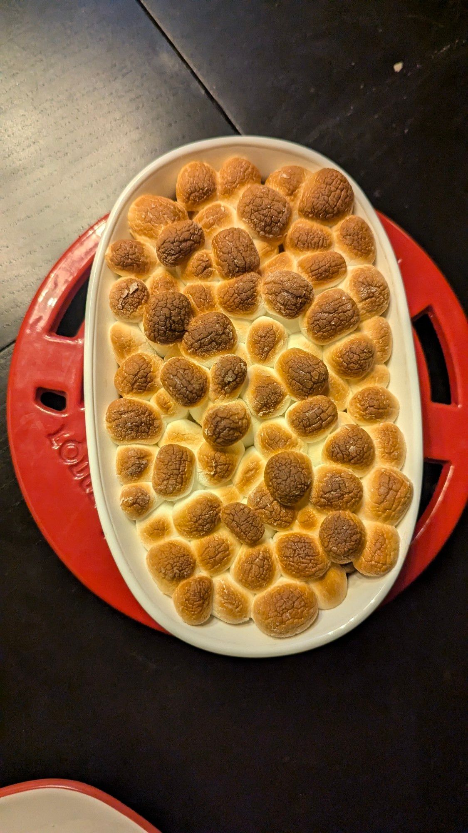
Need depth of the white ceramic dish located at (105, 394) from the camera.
approximately 31.0cm
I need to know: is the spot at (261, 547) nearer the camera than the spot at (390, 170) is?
yes
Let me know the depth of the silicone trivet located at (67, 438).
approximately 34.7cm
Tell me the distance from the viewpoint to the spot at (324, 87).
approximately 38.5cm
